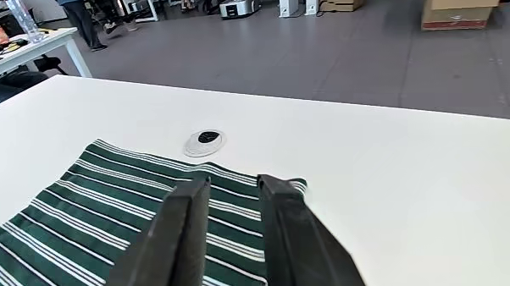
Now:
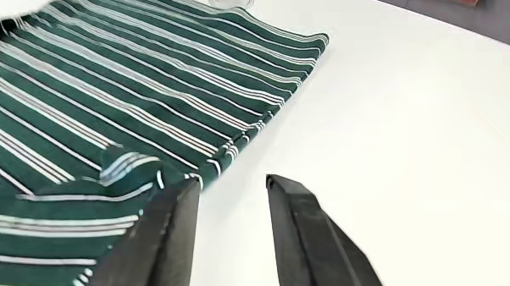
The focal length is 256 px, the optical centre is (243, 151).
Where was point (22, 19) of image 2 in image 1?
[10, 220]
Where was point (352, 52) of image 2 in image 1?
[336, 184]
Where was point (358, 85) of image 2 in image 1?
[350, 236]
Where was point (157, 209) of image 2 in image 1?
on the gripper
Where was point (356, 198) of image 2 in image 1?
out of view
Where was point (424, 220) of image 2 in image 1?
out of view
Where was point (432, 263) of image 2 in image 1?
out of view
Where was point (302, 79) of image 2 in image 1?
hidden
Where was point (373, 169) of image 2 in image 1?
out of view
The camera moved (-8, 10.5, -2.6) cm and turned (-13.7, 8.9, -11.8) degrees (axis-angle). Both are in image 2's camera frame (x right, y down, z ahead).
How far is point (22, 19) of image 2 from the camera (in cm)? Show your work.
Same point in image 1: (10, 220)
Lens distortion: small
Without the rotation = (10, 220) rotated by (13.7, -8.9, 11.8) degrees = (-75, 103)
Disparity in x = -75 - 22 = -97 px
Pixels from centre = -75 - 243 = -318 px
Depth = (focal length * move right - pixels from centre * move ahead) / disparity = (256 * (-8) - (-318) * (-2.6)) / (-97) = (-2048 - 826.8) / (-97) = -2874.8 / (-97) = 29.6 cm
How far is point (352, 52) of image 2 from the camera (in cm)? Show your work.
Same point in image 1: (336, 184)
Lens distortion: small
Without the rotation = (336, 184) rotated by (13.7, -8.9, 11.8) degrees = (290, 136)
Disparity in y = 136 - 52 = 84 px
Pixels from centre = 136 - 151 = -15 px
Depth = (focal length * move down - pixels from centre * move ahead) / disparity = (256 * 10.5 - (-15) * (-2.6)) / 84 = (2688 - 39) / 84 = 2649 / 84 = 31.5 cm
